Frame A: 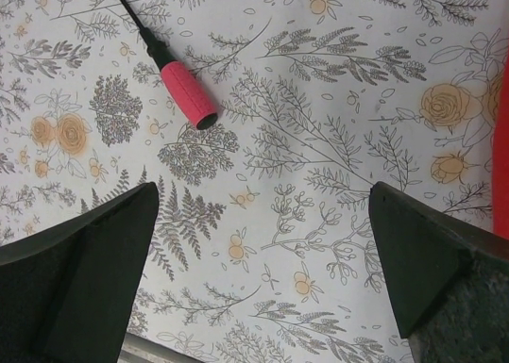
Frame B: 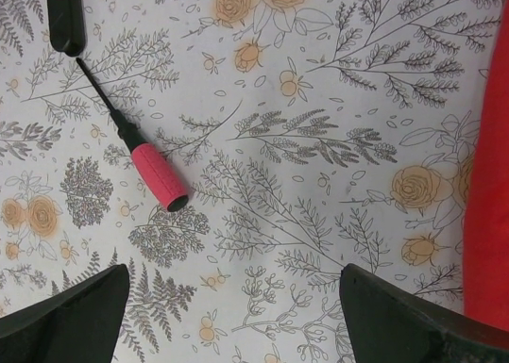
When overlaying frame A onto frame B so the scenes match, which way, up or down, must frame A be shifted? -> Down
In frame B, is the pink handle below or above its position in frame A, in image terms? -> Below
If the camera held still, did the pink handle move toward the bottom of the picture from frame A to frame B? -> Yes
